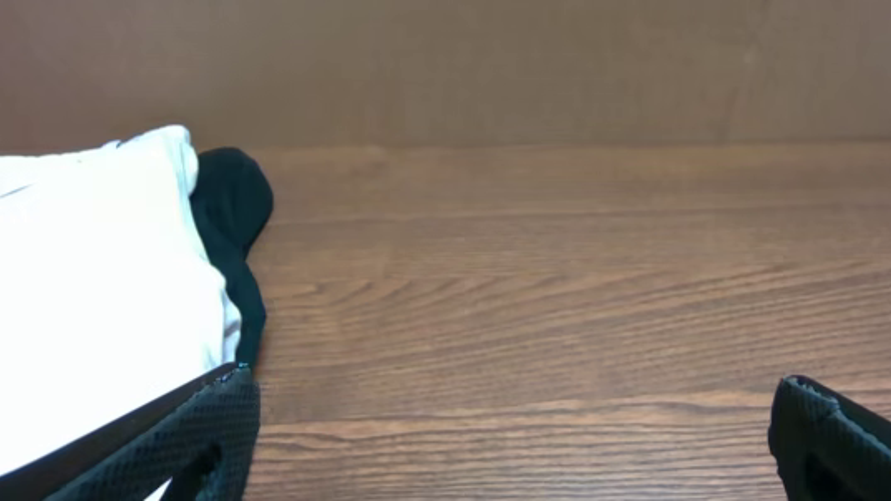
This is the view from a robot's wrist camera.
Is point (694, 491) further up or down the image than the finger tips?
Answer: down
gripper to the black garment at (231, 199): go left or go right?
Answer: left
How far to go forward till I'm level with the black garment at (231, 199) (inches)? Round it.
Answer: 13 inches
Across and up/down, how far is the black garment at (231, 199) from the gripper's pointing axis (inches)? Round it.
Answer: left by 9 inches / down by 5 inches
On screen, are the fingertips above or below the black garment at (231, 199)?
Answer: below
